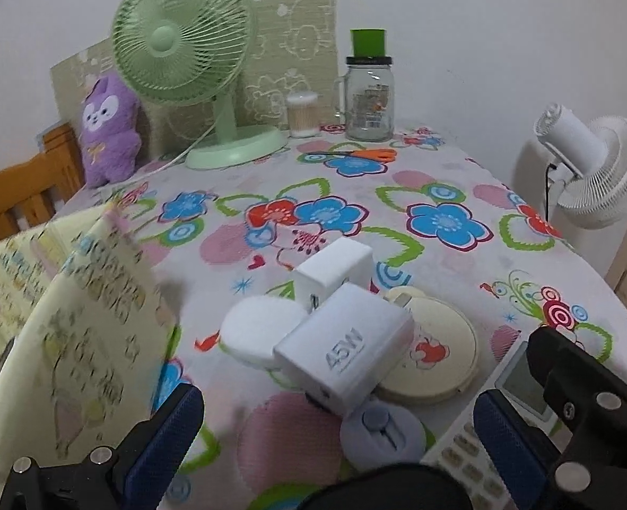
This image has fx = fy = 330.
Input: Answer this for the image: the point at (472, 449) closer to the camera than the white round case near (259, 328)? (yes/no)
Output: yes
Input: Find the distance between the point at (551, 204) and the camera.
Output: 566 millimeters or so.
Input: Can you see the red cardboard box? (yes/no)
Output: no
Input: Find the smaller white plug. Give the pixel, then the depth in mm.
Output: (333, 273), 180 millimeters
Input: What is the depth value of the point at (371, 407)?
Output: Close to 140 millimeters.
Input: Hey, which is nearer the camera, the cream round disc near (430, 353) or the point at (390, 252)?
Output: The cream round disc near (430, 353) is closer to the camera.
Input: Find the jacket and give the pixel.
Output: I don't see any jacket in this image.
